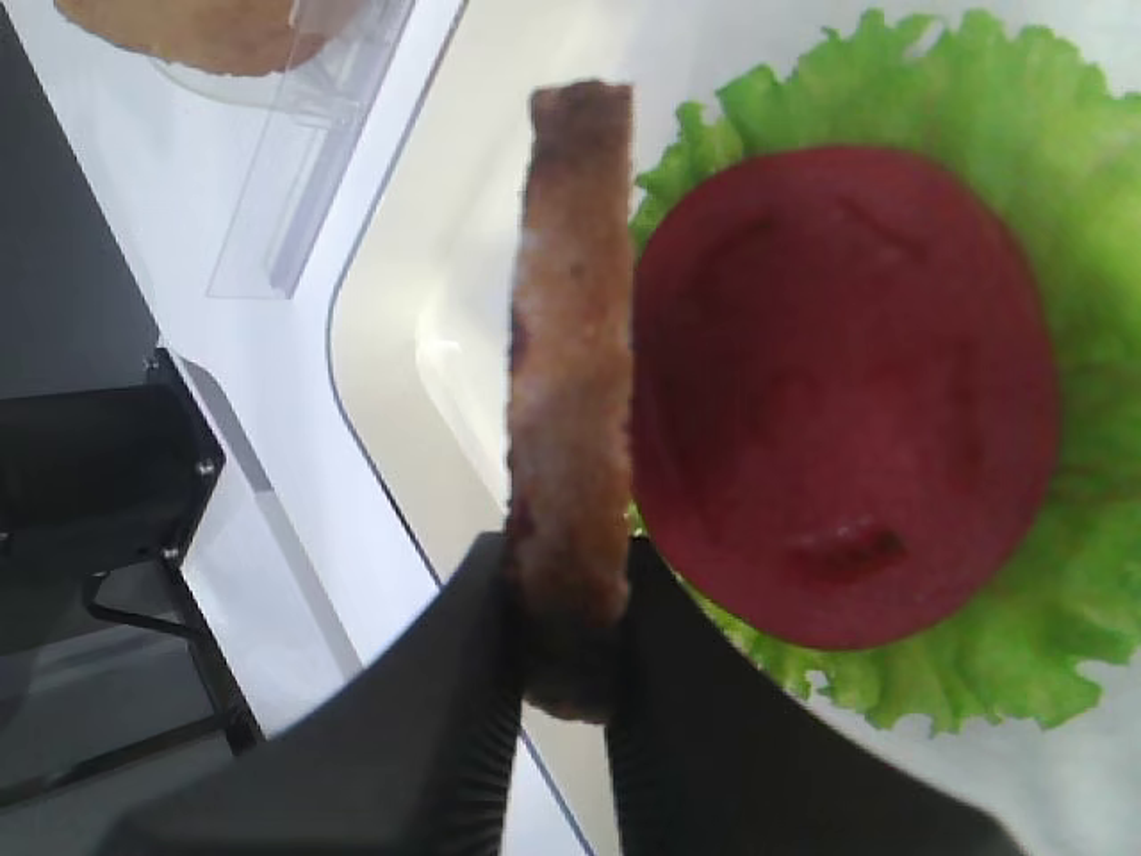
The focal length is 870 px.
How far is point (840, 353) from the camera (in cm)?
14.2
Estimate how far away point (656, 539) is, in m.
0.170
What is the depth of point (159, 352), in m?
0.455
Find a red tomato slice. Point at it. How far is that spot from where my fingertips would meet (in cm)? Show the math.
Where the fingertips would meet: at (572, 579), depth ≈ 12.2 cm
Red tomato slice: at (845, 387), depth ≈ 14.1 cm
Ahead = object depth - fingertip depth = 14.1 - 12.2 = 1.9 cm
Right of the fingertips ≈ 4.4 cm
Down from the fingertips ≈ -2.7 cm
Distance = sqrt(ahead^2 + right^2 + down^2) = sqrt(1.9^2 + 4.4^2 + (-2.7)^2) = 5.5 cm
